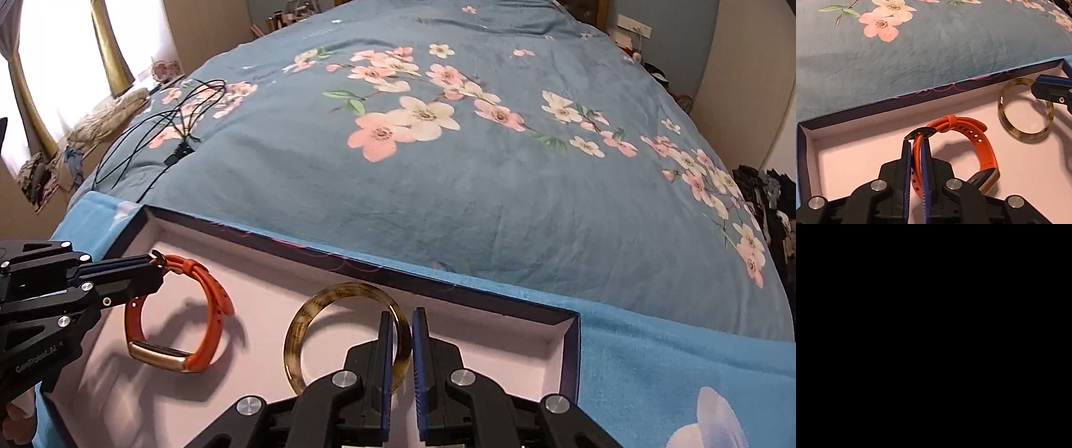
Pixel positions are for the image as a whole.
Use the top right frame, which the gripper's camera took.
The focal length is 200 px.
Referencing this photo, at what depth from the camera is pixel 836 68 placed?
283 millimetres

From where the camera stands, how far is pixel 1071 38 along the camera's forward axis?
1.635ft

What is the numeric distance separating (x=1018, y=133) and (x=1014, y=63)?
0.882 ft

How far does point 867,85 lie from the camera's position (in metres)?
0.30

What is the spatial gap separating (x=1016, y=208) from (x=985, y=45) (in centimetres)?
35.9

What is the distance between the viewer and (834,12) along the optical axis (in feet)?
1.05

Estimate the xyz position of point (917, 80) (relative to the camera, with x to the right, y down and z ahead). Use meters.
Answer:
(-0.027, -0.052, 0.330)

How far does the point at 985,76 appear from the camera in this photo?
0.581 feet

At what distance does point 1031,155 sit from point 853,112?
161 millimetres

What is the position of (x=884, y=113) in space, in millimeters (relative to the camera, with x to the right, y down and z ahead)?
(-38, 2, 155)

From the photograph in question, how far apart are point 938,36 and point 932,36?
11 mm

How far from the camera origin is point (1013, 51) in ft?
1.31

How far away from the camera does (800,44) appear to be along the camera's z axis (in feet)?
0.90

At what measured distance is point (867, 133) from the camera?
16.0cm

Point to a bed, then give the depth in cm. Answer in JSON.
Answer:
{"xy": [847, 40], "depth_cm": 29.8}

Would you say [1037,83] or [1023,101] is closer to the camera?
[1037,83]

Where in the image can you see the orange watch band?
(964, 142)

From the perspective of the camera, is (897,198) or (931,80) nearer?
(897,198)

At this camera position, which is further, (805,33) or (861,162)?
(805,33)
